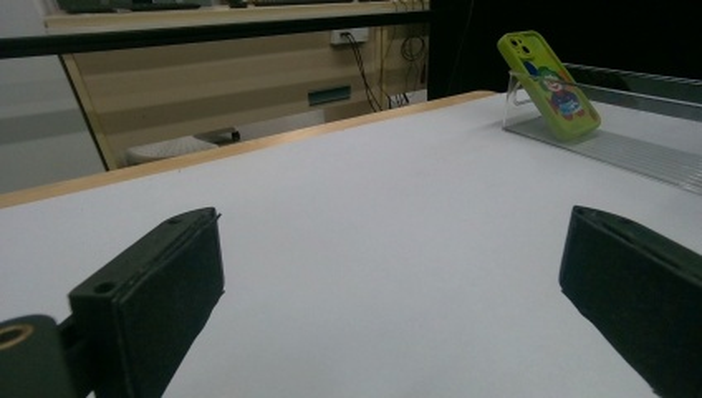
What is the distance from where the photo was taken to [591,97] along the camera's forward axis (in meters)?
0.369

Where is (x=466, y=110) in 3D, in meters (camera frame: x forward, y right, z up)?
(0.551, 0.175, 0.136)

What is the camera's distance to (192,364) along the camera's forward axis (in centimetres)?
18.4

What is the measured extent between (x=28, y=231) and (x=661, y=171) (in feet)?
1.856

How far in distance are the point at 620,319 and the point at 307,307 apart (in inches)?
6.56

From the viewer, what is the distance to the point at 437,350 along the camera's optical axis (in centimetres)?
18.6

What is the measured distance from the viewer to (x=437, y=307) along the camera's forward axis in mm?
211

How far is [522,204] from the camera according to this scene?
1.009 ft

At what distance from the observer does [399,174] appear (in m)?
0.364

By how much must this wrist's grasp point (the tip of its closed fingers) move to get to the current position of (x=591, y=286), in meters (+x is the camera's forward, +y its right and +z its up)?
(-0.030, 0.047, -0.013)

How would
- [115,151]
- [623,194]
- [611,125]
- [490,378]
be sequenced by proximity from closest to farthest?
[490,378] < [623,194] < [611,125] < [115,151]

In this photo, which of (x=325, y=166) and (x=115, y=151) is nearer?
(x=325, y=166)

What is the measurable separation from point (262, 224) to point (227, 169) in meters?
0.123

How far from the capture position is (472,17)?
134.6 centimetres

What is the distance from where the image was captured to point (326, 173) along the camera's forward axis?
14.76 inches

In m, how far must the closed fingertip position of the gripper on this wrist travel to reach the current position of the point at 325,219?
0.187

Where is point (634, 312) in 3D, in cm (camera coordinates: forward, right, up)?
(7.3, 5.8, -2.3)

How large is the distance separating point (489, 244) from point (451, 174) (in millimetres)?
117

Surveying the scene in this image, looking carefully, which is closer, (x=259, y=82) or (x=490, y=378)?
(x=490, y=378)

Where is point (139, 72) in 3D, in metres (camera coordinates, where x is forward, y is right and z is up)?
(1.212, -0.721, 0.430)

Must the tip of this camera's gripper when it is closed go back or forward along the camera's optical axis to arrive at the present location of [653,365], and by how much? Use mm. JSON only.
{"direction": "back", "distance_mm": 43}

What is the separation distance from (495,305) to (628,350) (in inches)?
5.57

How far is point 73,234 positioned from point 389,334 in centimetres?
26.8

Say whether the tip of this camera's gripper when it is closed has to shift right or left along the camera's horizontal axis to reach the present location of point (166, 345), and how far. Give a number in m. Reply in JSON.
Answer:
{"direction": "left", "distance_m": 0.045}

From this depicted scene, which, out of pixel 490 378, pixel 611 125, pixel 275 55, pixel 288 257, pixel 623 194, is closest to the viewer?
pixel 490 378

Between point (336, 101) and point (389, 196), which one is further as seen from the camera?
point (336, 101)

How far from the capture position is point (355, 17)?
1.190 metres
